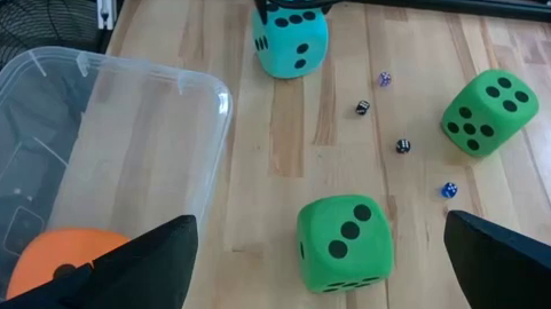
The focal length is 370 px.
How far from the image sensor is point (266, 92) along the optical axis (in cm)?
51.0

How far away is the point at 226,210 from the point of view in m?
0.42

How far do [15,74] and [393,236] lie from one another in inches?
15.39

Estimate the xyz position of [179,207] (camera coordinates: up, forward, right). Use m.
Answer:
(-0.060, 0.420, -0.106)

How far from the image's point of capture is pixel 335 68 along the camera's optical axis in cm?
54.0

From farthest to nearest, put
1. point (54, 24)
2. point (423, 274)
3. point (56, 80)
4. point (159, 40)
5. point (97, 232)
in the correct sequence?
point (54, 24) > point (159, 40) > point (423, 274) > point (56, 80) > point (97, 232)

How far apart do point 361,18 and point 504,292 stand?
0.58 metres

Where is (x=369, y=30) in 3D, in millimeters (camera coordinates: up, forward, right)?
(194, 586, 148)

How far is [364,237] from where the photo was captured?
33.1 centimetres

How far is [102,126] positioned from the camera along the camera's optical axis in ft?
1.53

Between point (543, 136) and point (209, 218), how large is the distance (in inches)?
18.33

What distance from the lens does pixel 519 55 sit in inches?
22.90

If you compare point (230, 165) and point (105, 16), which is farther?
point (105, 16)

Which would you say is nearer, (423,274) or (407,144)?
(423,274)

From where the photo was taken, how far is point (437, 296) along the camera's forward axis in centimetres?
38.3

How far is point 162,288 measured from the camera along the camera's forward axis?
0.276 ft

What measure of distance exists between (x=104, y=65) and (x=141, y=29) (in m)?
0.26

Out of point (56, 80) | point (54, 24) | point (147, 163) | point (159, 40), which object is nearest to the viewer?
point (56, 80)

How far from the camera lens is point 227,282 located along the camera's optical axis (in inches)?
15.01

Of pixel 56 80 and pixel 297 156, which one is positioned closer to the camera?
pixel 56 80

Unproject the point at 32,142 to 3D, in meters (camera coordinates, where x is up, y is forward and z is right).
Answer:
(0.010, 0.345, -0.217)

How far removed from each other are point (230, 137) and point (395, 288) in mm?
259

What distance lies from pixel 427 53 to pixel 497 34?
14.2 centimetres
